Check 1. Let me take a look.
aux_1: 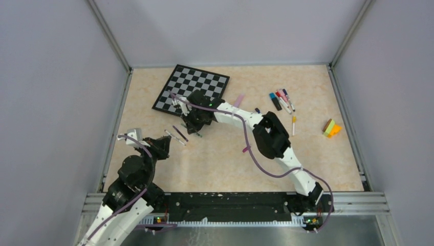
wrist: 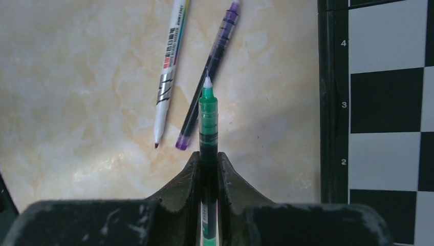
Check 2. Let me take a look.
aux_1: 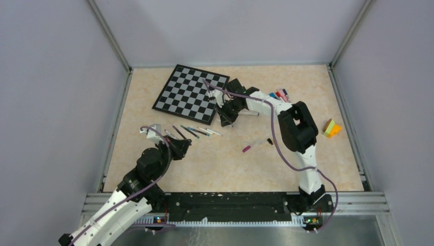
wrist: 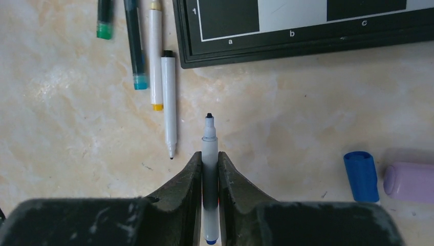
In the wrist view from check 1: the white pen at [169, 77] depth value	171 mm
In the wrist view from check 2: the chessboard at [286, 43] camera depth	125 mm
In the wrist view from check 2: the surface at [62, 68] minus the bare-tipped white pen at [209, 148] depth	77 mm
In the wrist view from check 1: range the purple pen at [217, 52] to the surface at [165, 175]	113 mm
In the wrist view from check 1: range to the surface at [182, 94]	179 mm
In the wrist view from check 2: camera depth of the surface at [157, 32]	159 mm
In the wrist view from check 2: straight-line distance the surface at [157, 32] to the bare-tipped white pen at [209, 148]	97 mm
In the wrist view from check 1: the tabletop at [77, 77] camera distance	205 mm
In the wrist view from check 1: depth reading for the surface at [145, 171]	201 mm
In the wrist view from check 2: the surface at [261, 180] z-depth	171 mm
